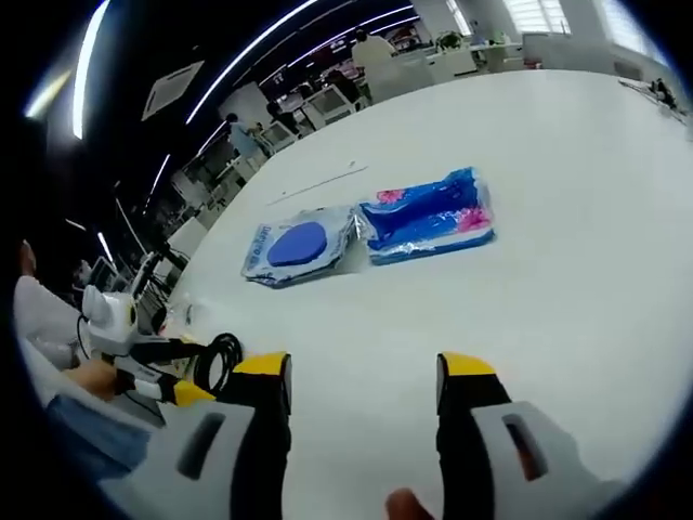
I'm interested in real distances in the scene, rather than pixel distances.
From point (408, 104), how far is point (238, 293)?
0.69m

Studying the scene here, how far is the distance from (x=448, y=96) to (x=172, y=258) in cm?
115.6

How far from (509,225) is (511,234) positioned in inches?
0.43

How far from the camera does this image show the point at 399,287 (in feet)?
0.66

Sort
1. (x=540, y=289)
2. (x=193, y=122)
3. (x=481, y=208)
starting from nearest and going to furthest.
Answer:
(x=540, y=289)
(x=481, y=208)
(x=193, y=122)

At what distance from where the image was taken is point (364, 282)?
22.5cm

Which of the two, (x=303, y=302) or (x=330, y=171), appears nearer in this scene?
(x=303, y=302)

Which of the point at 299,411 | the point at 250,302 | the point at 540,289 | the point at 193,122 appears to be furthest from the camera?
the point at 193,122

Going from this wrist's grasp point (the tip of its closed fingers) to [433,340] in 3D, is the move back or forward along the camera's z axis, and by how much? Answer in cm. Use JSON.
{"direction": "forward", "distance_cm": 2.6}

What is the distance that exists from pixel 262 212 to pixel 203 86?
4.80m

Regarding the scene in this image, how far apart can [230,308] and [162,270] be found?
2.03m

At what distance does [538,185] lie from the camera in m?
0.18

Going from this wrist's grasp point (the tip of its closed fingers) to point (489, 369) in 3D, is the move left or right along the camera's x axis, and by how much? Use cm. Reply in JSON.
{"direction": "right", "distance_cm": 4.6}

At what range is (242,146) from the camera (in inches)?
120.11

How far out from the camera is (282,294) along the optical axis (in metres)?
0.28

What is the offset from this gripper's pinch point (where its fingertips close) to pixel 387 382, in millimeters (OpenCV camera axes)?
(10, 41, 20)

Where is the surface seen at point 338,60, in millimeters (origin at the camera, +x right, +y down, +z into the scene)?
(-281, -2651, 2296)

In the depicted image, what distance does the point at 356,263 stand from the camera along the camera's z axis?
0.25 metres

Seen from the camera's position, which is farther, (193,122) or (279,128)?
(193,122)

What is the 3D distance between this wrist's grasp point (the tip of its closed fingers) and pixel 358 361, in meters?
0.06

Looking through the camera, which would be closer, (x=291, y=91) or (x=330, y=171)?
(x=330, y=171)

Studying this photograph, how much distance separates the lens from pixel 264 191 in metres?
0.67

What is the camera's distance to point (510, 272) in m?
0.15

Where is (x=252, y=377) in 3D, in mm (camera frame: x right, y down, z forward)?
(-45, 53, 78)

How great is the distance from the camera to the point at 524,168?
0.690ft

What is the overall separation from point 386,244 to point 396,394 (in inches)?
5.74

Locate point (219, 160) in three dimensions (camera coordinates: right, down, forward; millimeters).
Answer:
(-3283, -2161, 4318)
